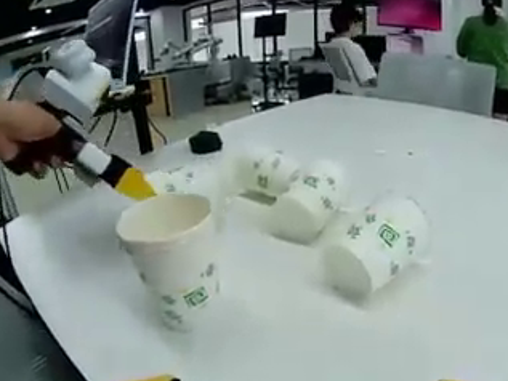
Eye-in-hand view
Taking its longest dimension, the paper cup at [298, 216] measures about 4 inches.
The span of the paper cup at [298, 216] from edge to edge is 2 inches.
